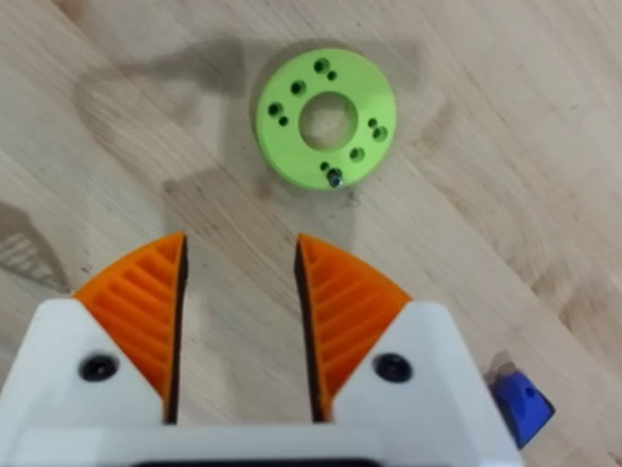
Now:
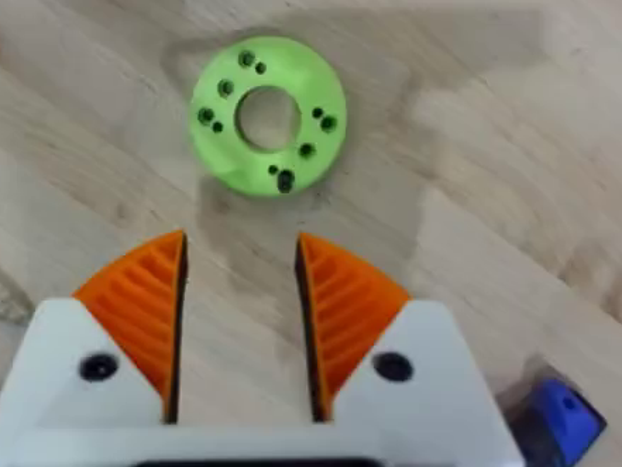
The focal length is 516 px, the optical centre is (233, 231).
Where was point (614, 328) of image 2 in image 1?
[564, 336]
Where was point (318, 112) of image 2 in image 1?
[372, 122]
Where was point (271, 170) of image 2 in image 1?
[322, 166]
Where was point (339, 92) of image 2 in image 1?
[393, 108]
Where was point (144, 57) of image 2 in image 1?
[220, 45]
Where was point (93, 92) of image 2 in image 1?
[165, 69]
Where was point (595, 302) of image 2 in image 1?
[555, 312]
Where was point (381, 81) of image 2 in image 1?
[422, 103]
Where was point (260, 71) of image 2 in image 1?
[331, 78]
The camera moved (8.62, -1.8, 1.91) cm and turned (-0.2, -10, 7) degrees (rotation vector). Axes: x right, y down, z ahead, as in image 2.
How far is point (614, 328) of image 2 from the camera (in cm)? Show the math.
Same point in image 1: (564, 336)
Lens distortion: small
Without the rotation = (564, 336) rotated by (0.2, 10, -7) degrees = (721, 296)
Shift in x = 721 - 614 = 107 px
Pixels from centre = 721 - 233 = 488 px
Depth = (focal length * move right - pixels from centre * move ahead) / shift = (516 * 8.62 - 488 * 1.91) / 107 = (4447.92 - 932.08) / 107 = 3515.84 / 107 = 32.9 cm
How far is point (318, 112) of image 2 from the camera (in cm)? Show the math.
Same point in image 1: (372, 122)
Lens distortion: small
Without the rotation = (372, 122) rotated by (0.2, 10, -7) degrees = (458, 90)
Shift in x = 458 - 318 = 140 px
Pixels from centre = 458 - 233 = 225 px
Depth = (focal length * move right - pixels from centre * move ahead) / shift = (516 * 8.62 - 225 * 1.91) / 140 = (4447.92 - 429.75) / 140 = 4018.17 / 140 = 28.7 cm
